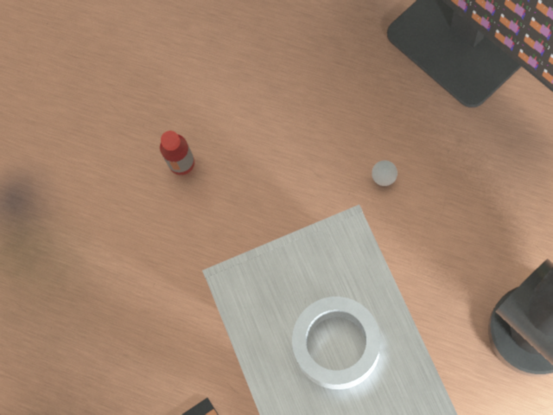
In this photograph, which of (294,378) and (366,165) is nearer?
(294,378)

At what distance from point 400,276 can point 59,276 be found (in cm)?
57.3

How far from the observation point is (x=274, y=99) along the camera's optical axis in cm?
160.4

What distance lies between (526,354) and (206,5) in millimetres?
836

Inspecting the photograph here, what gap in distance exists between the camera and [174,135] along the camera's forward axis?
1480 millimetres

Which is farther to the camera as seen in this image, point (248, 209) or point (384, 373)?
point (248, 209)

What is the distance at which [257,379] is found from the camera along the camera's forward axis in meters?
1.177

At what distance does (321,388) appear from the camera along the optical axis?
3.827ft

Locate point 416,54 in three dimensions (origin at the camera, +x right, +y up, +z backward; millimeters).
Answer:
(247, 270, -1598)

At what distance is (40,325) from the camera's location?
1.512 meters

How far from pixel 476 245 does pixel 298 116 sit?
379 millimetres

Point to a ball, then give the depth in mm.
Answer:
(384, 173), 1501 mm

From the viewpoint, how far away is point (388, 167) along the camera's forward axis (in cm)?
150.4

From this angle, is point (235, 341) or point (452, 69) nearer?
point (235, 341)

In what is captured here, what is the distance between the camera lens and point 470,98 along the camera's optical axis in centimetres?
156.4

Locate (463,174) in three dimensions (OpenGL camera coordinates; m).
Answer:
(0.316, 0.056, -1.534)

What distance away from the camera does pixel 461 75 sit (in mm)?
1578

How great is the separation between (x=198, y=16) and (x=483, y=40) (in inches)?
20.31
